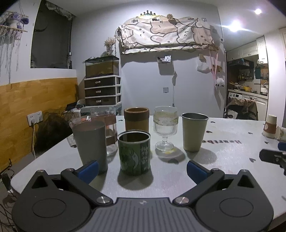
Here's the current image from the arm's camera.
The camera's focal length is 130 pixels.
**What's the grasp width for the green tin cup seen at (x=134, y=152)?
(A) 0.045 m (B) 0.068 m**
(B) 0.068 m

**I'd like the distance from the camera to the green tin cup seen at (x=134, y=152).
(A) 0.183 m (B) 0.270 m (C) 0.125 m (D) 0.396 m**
(B) 0.270 m

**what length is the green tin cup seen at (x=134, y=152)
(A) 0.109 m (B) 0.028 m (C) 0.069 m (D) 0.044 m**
(A) 0.109 m

